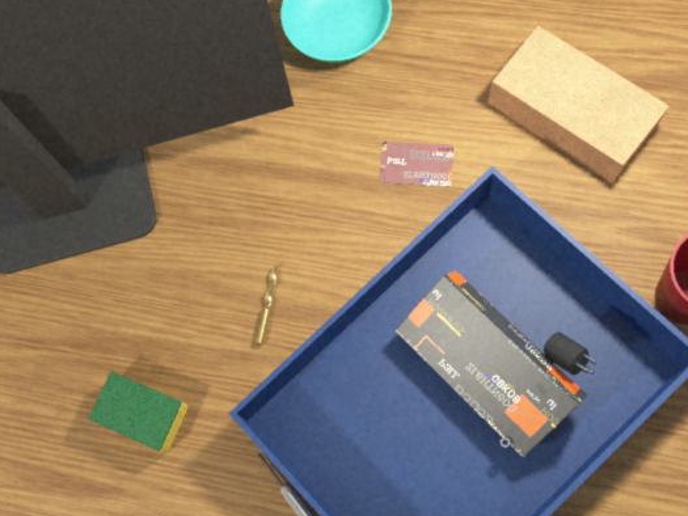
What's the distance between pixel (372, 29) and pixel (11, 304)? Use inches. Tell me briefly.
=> Somewhere around 22.4 inches.
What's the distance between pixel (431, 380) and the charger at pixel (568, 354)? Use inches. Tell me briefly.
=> Somewhere around 6.3 inches.
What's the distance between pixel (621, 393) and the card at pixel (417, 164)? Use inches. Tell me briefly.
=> Somewhere around 13.9 inches.
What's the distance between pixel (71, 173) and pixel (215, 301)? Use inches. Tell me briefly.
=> Somewhere around 9.9 inches.
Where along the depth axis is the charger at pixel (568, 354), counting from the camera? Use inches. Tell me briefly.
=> Estimated at 37.8 inches.
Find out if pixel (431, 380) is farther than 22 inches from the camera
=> Yes.
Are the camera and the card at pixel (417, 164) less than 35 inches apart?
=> No.
